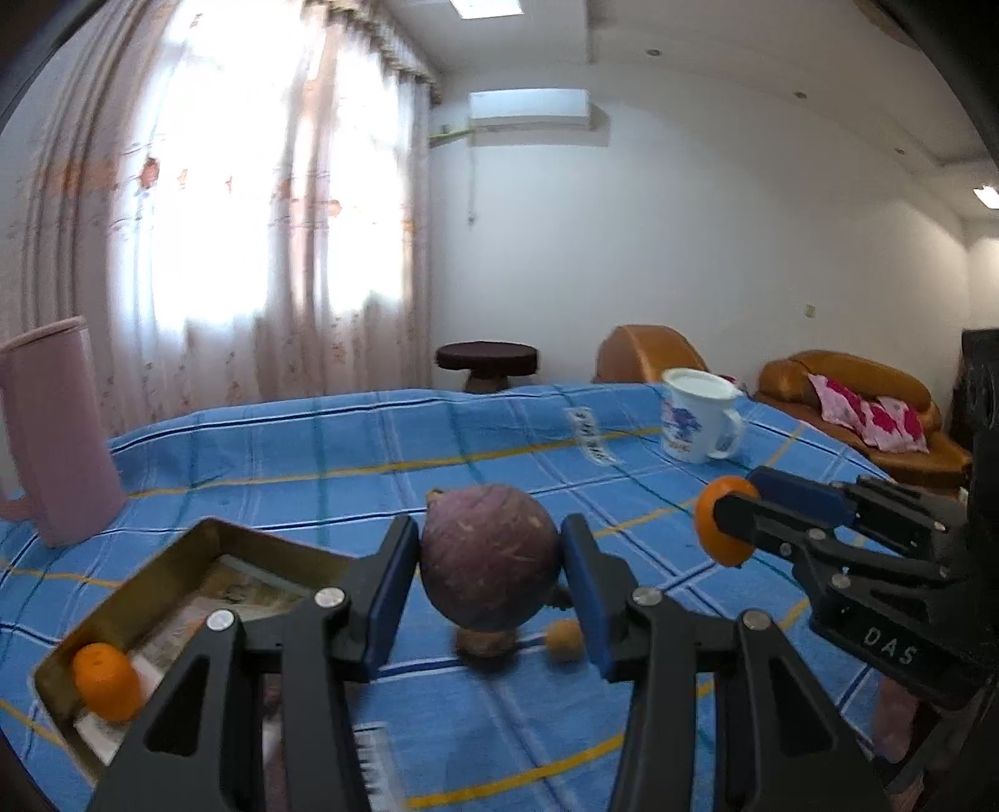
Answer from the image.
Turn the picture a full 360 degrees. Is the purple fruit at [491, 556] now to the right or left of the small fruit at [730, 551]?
Left.
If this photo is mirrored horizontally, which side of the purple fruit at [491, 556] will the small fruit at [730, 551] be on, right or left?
Left.
